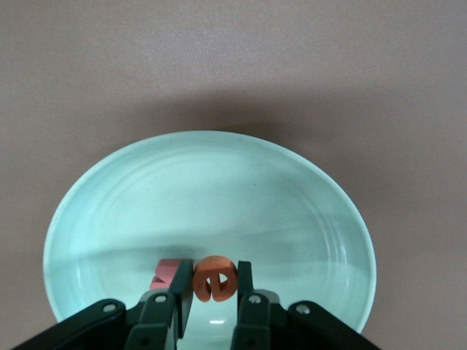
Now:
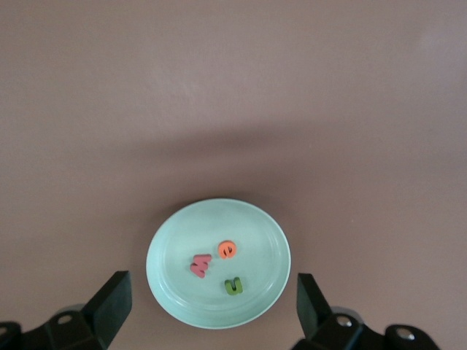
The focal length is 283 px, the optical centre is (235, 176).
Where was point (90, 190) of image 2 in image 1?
out of view
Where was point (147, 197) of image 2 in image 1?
[46, 130]
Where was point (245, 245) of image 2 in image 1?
[269, 247]
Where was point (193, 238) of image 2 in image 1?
[151, 227]
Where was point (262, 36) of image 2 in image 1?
out of view
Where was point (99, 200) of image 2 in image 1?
out of view
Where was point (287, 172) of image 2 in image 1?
[385, 73]
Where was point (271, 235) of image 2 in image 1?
[332, 229]
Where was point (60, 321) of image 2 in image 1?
on the gripper
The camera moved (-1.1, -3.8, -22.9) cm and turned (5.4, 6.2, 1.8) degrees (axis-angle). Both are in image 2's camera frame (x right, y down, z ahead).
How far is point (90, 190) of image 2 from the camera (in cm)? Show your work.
Same point in image 1: out of view, so can't triangulate
Depth by eye ≈ 37.4 cm
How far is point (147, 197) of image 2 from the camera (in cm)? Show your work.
Same point in image 1: (46, 130)
Lens distortion: small
Corrected for the turn = (46, 130) rotated by (-5.4, -6.2, -1.8) degrees = (-1, 161)
Shift in x = -1 − 147 = -148 px
Pixels from centre = -1 − 235 = -236 px
Depth = (focal length × move right − pixels from centre × move ahead) / shift = (283 × (-1.1) − (-236) × (-22.9)) / (-148) = (-311.3 − 5404.4) / (-148) = -5715.7 / (-148) = 38.6 cm
